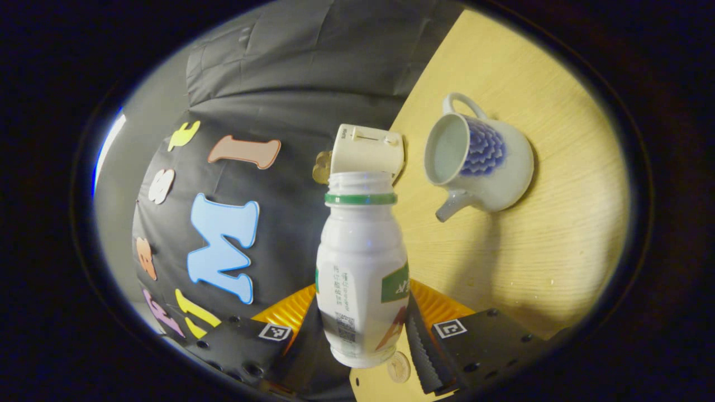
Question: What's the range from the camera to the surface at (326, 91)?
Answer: ~511 mm

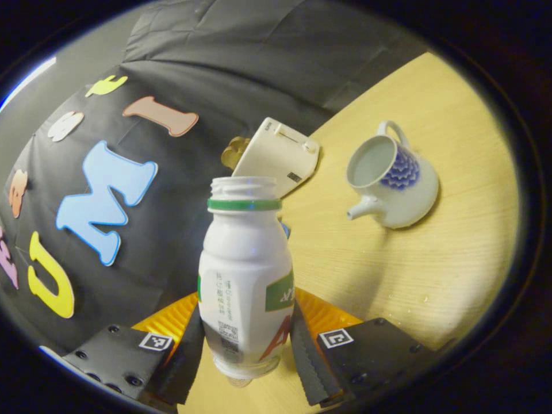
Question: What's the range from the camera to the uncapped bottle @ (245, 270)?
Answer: ~75 mm

